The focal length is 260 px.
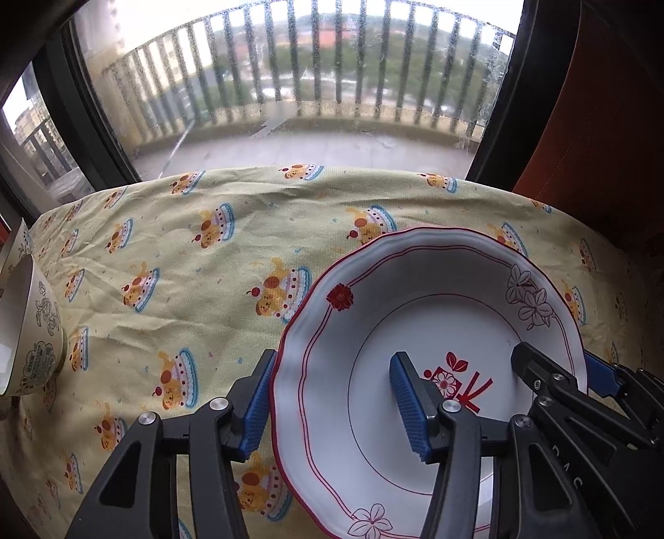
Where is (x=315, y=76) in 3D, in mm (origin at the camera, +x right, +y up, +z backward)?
(-124, 1412, -1245)

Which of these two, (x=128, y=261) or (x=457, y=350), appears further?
(x=128, y=261)

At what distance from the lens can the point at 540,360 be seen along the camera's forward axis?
0.316 ft

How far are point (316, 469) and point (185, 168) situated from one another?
1.83 metres

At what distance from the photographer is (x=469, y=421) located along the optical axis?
6.7cm

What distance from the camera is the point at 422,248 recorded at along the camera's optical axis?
0.13m

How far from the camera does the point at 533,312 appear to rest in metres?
0.12

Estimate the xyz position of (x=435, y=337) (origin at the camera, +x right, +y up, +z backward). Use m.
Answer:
(0.057, -0.026, -0.133)

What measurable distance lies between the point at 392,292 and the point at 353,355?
3.9cm

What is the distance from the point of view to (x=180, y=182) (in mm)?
204

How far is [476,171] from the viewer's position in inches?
13.98

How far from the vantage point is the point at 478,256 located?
0.435ft

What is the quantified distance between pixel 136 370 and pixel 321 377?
129mm

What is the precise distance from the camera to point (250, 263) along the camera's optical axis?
161 mm

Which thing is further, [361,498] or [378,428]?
[378,428]

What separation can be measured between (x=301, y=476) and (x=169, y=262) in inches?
6.62

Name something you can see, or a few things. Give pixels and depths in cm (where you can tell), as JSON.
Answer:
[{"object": "bowl", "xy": [29, 332]}, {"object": "white plate", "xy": [436, 324], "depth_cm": 13.6}]

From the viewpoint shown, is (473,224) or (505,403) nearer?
(505,403)
